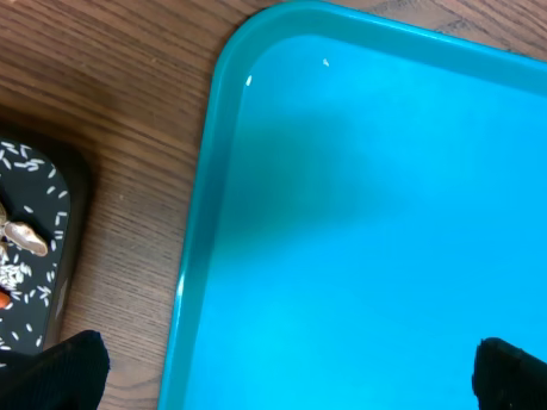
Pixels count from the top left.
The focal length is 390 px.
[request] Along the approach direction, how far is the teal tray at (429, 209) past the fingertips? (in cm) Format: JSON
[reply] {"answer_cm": 14.6}
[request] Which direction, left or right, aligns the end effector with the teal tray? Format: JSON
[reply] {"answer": "right"}
